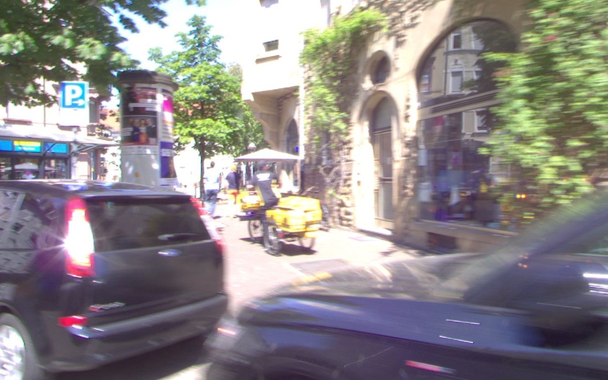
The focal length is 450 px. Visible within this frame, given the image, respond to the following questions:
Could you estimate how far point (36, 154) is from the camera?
1636 cm

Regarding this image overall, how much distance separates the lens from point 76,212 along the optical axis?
3.47 m

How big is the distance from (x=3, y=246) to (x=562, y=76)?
612 cm

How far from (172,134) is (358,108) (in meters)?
5.14

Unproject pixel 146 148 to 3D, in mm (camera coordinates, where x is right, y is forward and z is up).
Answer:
(-4048, 11914, 1049)

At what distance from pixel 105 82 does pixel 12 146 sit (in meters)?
9.75

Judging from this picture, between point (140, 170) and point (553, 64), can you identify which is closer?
point (553, 64)

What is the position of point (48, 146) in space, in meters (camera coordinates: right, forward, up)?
(-9.12, 16.81, 1.51)

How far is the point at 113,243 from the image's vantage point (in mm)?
3500

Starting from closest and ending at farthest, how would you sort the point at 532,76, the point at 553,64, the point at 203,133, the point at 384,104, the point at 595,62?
the point at 595,62 < the point at 553,64 < the point at 532,76 < the point at 384,104 < the point at 203,133

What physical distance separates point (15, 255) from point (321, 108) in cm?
983

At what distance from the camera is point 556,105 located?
4.76 m

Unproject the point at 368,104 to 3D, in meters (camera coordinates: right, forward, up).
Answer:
(1.57, 10.60, 1.99)

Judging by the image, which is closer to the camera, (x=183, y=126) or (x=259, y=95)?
(x=259, y=95)

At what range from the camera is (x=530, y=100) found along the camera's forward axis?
5140 millimetres

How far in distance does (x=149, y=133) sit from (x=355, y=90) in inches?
214

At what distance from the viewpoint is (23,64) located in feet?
26.7

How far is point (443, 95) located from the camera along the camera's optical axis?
9.68 m

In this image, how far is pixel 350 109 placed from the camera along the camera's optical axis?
447 inches

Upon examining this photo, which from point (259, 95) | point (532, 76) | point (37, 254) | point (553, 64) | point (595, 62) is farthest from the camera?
point (259, 95)

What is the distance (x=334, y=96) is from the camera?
37.9 ft

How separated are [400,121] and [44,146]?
1337cm

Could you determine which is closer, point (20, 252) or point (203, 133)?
point (20, 252)
